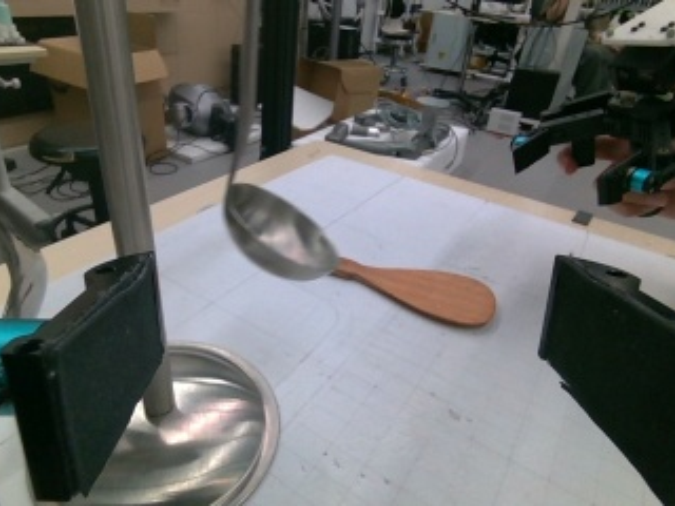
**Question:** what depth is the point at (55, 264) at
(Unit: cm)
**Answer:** approximately 41.8 cm

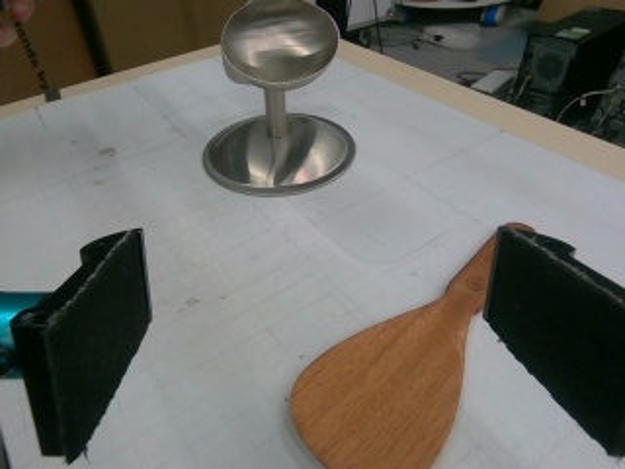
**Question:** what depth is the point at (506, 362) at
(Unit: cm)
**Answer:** approximately 24.5 cm

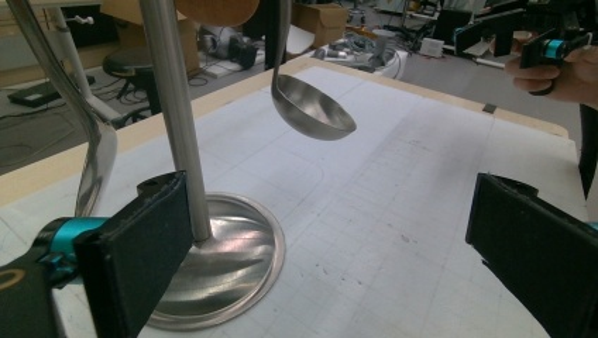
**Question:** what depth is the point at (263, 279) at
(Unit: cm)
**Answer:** approximately 25.2 cm

